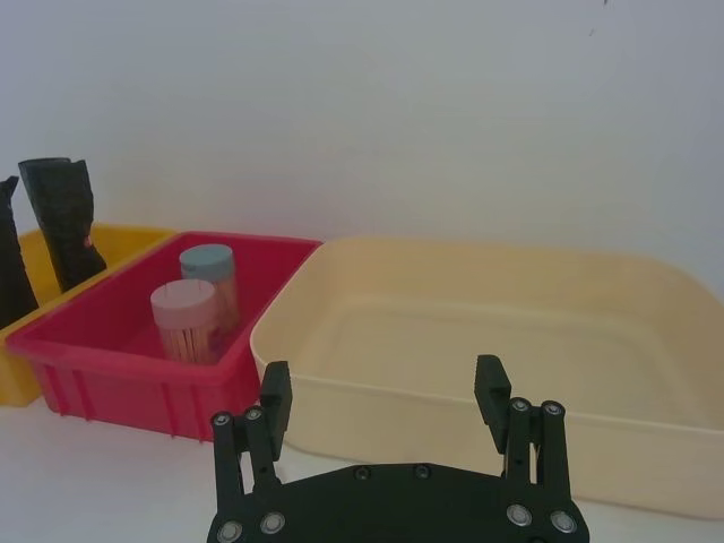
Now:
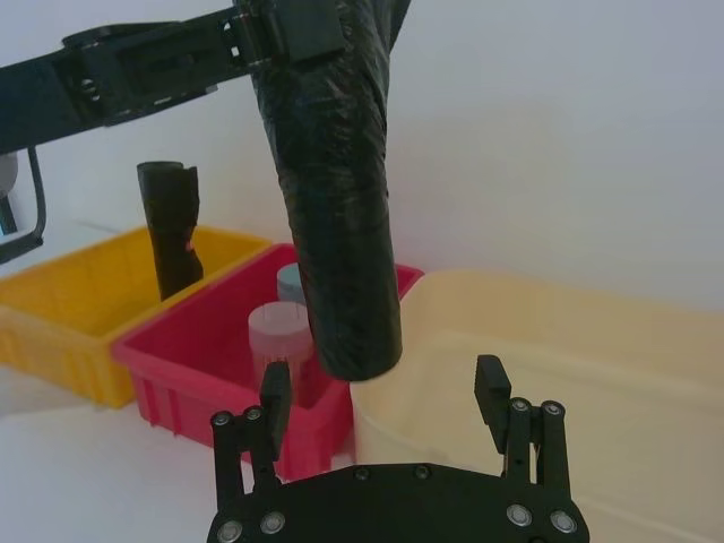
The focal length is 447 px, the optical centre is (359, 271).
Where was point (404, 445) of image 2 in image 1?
[299, 379]
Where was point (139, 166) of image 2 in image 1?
[21, 164]
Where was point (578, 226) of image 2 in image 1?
[454, 187]
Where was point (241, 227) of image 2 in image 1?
[144, 222]
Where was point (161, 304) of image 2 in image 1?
[61, 296]
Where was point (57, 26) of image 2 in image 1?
out of view
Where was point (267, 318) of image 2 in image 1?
[170, 295]
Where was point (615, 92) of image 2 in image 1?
[467, 65]
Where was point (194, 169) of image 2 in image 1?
[82, 162]
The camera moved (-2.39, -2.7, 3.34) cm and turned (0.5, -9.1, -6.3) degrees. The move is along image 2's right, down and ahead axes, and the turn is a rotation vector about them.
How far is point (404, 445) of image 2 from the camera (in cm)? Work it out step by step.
In image 1: (299, 379)
Lens distortion: small
Without the rotation = (299, 379) rotated by (-0.5, 9.1, 6.3) degrees = (359, 379)
Parallax in y = 379 − 445 = -66 px
Pixels from centre = 379 − 271 = 108 px
Depth = (focal length × move down − pixels from centre × move ahead) ÷ parallax = (447 × (-2.7) − 108 × 3.34) ÷ (-66) = (-1206.9 − 360.72) ÷ (-66) = -1567.62 ÷ (-66) = 23.8 cm
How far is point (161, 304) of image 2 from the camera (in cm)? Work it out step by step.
In image 1: (61, 296)
Lens distortion: small
Without the rotation = (61, 296) rotated by (-0.5, 9.1, 6.3) degrees = (153, 271)
Parallax in y = 271 − 304 = -33 px
Pixels from centre = 271 − 271 = 0 px
Depth = (focal length × move down − pixels from centre × move ahead) ÷ parallax = (447 × (-2.7) − 0 × 3.34) ÷ (-33) = (-1206.9 − 0) ÷ (-33) = -1206.9 ÷ (-33) = 36.6 cm
